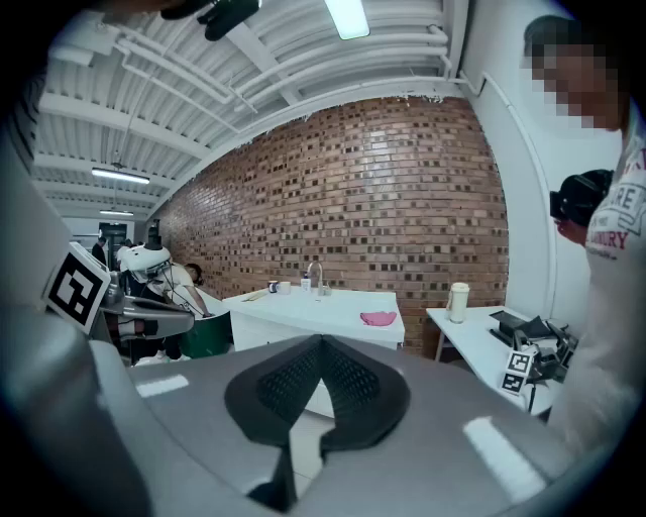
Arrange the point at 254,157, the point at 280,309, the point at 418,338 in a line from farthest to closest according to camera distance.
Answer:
the point at 254,157 → the point at 418,338 → the point at 280,309

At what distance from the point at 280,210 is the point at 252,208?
1.151ft

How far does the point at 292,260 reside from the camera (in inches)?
48.83

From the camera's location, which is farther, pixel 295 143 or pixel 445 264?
pixel 295 143

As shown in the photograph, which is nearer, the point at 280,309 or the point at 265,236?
the point at 280,309

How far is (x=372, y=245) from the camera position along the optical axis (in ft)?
3.330

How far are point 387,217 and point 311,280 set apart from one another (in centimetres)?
72.9

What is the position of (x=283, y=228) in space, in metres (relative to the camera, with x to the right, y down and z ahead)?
(-0.350, -0.258, 1.267)

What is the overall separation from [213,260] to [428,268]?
2201mm

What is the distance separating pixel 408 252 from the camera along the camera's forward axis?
3.058ft

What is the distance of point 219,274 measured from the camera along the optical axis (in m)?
1.612

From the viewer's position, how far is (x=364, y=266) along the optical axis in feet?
3.398

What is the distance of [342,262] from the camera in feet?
3.579

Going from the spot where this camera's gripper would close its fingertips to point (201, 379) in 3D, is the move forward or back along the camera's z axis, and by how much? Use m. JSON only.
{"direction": "back", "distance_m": 0.065}

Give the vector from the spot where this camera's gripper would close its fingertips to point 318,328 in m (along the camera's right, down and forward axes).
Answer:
(-0.017, 0.245, 0.508)

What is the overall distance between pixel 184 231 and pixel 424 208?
3.217 m

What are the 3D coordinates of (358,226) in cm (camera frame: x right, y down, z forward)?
(24.6, -22.6, 104.6)

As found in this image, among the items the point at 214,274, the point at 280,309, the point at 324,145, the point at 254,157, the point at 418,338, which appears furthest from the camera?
the point at 214,274

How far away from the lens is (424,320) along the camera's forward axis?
88.8 centimetres

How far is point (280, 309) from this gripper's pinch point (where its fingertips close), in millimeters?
763

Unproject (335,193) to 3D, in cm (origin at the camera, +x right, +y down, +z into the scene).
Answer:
(8.8, -49.6, 109.9)

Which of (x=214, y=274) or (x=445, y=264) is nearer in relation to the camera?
(x=445, y=264)

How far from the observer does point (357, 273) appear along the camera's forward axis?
1053 millimetres

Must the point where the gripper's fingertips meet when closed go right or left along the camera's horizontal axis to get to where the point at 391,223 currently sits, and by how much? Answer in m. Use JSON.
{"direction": "right", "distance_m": 0.461}

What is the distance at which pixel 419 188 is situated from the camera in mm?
888

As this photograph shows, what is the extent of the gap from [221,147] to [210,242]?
1.368 meters

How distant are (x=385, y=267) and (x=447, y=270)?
42.5 cm
